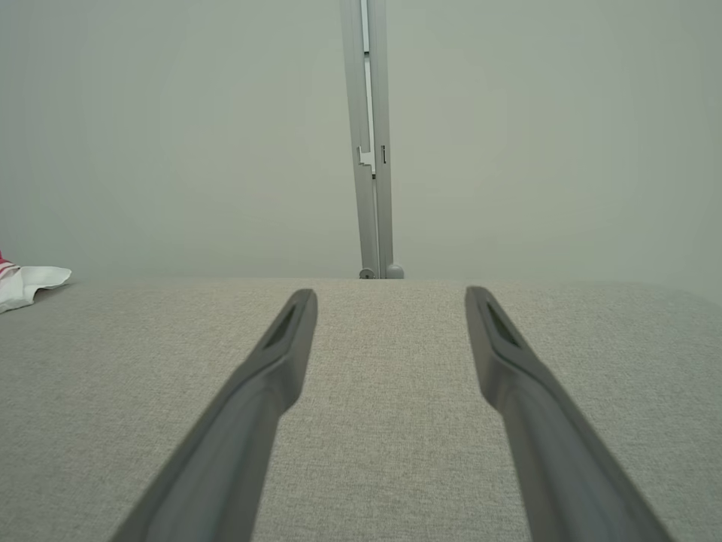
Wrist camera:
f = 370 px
Q: Which is at less depth: the surface at (220, 181) or the surface at (411, 85)?
A: Closer: the surface at (411, 85)
Q: Which is at less depth: the surface at (692, 307) or the surface at (267, 53)?
A: Closer: the surface at (692, 307)
Q: Which is at less depth: the surface at (23, 198) or the surface at (514, 161)?
A: Closer: the surface at (514, 161)
Q: What's the depth to the surface at (369, 214)?
A: The camera is 0.732 meters from the surface at (369, 214).
Q: Say how far the surface at (514, 161) is from the surface at (23, 198).
A: Just about 1.035 meters.
Q: How far apart, point to point, are the surface at (267, 53) and the surface at (220, 181)?
A: Roughly 0.255 meters in a straight line.
